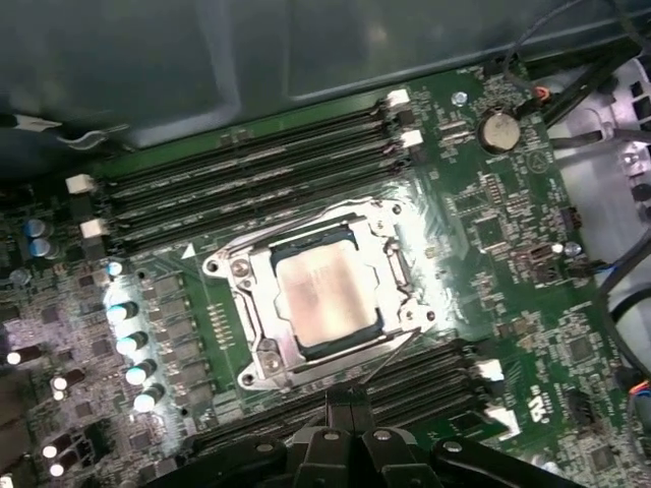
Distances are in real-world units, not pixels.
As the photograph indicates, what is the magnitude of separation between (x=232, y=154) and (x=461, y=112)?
121 millimetres

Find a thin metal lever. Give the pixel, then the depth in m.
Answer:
(391, 353), 0.197 m

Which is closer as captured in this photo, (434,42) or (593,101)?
(434,42)

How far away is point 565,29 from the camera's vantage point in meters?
0.213

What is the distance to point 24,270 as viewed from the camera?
178 millimetres

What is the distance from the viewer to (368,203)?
20.0 cm

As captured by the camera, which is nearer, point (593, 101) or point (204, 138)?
point (204, 138)

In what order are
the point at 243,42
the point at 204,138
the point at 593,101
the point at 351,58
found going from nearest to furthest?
the point at 243,42, the point at 351,58, the point at 204,138, the point at 593,101

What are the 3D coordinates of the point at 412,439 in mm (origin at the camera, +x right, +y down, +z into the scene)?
(25, 54, 112)

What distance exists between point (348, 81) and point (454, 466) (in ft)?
0.544

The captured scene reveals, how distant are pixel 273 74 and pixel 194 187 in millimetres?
64

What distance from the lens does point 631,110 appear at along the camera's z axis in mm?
234

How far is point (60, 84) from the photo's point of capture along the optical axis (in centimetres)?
13.1

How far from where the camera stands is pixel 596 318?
21.6 cm

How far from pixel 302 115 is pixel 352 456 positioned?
0.508 ft

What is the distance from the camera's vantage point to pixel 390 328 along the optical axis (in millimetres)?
194

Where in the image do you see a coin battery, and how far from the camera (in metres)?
(498,130), 0.209 metres

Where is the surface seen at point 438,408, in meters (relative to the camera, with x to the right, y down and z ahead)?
(0.056, 0.078, 0.196)

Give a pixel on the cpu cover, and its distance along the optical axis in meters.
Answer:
(253, 318), 0.188 meters

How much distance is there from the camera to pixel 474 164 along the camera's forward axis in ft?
0.695
